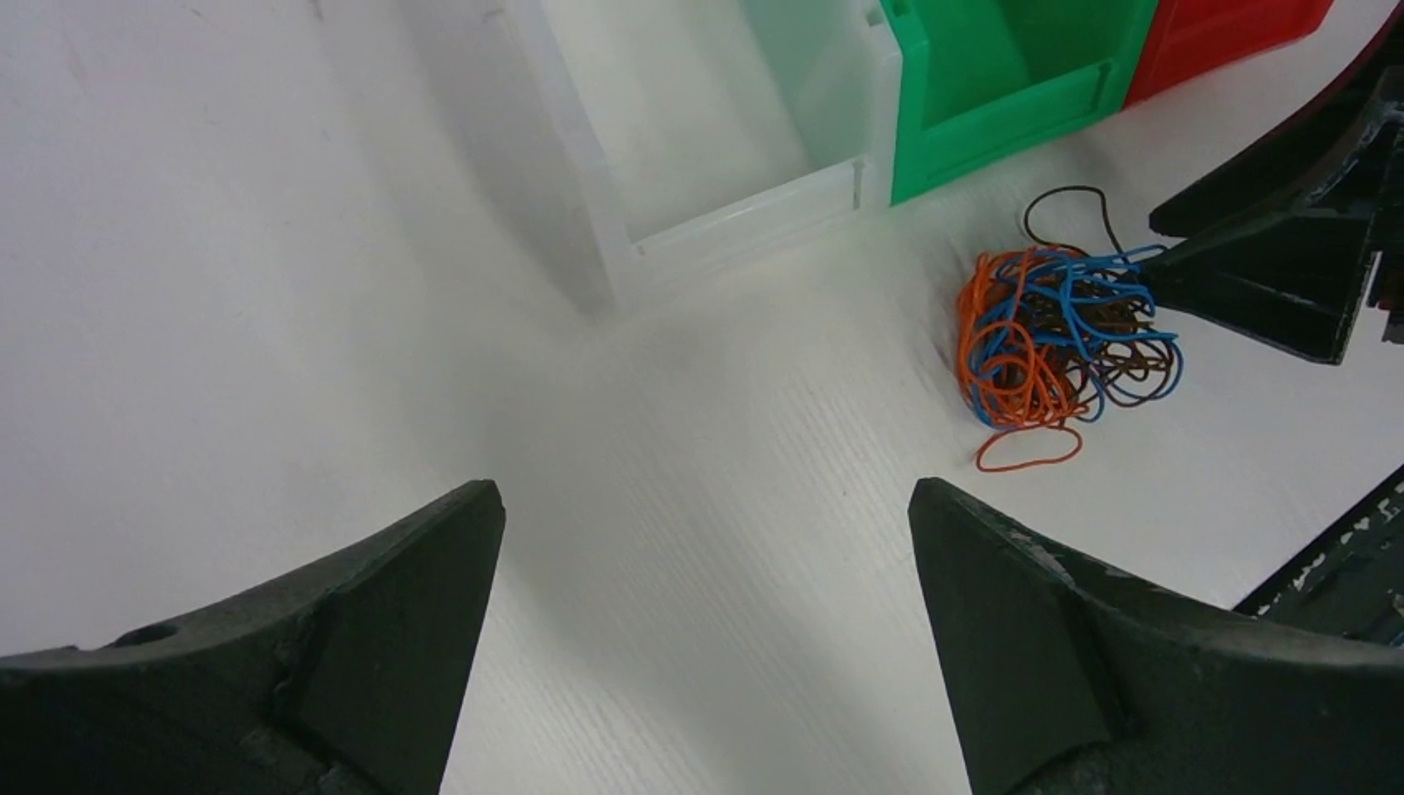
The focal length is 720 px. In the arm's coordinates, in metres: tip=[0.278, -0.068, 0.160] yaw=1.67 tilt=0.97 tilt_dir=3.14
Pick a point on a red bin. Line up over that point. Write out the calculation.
Red bin: pixel (1206, 32)
Spot straight below the gripper: (655, 473)
Error right in the image ≈ 0.235 m
Error up in the image ≈ 0.187 m
Image right, in the arm's axes = (cos(yaw), sin(yaw)) = (cos(1.67), sin(1.67)) = (-0.099, 0.995)
Image up, in the arm's axes = (-sin(yaw), cos(yaw)) = (-0.995, -0.099)
Move = error right * image right + error up * image up = 0.235 * (-0.099, 0.995) + 0.187 * (-0.995, -0.099) = (-0.209, 0.215) m
Target = tip + move = (0.278, -0.068) + (-0.209, 0.215) = (0.069, 0.147) m
Distance to move = sqrt((-0.209)^2 + 0.215^2) = 0.300 m
Already lined up (within 0.02 m)? 0.300 >= 0.02, so no
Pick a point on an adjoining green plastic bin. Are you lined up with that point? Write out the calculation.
Adjoining green plastic bin: pixel (1015, 65)
Spot straight below the gripper: (655, 473)
Error right in the image ≈ 0.172 m
Error up in the image ≈ 0.190 m
Image right, in the arm's axes = (cos(yaw), sin(yaw)) = (cos(1.67), sin(1.67)) = (-0.099, 0.995)
Image up, in the arm's axes = (-sin(yaw), cos(yaw)) = (-0.995, -0.099)
Move = error right * image right + error up * image up = 0.172 * (-0.099, 0.995) + 0.190 * (-0.995, -0.099) = (-0.206, 0.152) m
Target = tip + move = (0.278, -0.068) + (-0.206, 0.152) = (0.072, 0.084) m
Distance to move = sqrt((-0.206)^2 + 0.152^2) = 0.256 m
Lined up (within 0.02 m)? 0.256 >= 0.02, so no
